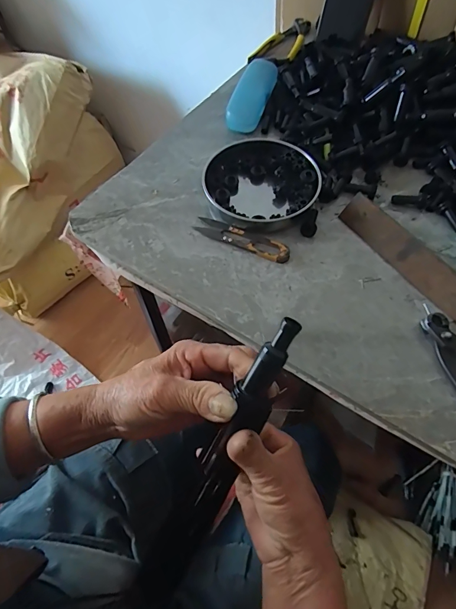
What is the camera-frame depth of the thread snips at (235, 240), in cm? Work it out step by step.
Opposite edges: (193, 226), (288, 261)
Physical size parallel to the image plane ~ 11.7 cm
Size in the image = sqrt((288 - 193)**2 + (261 - 226)**2) = 101 px
Focal length ~ 380 px
Distance = focal length * physical size / size in the image = 380 * 11.7 / 101 = 44.0 cm
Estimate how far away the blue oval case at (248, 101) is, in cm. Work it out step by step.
Opposite edges: (266, 59), (234, 131)
Physical size parallel to the image plane ~ 11.8 cm
Size in the image = sqrt((266 - 234)**2 + (131 - 59)**2) = 79 px
Distance = focal length * physical size / size in the image = 380 * 11.8 / 79 = 56.8 cm
